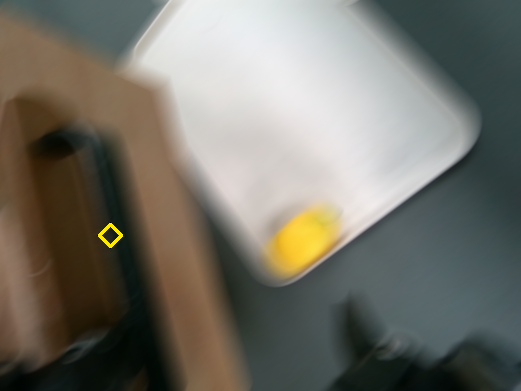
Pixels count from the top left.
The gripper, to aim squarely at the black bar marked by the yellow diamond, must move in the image up.
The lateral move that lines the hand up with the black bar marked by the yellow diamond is 2 inches to the left.
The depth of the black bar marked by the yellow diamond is 5 inches.
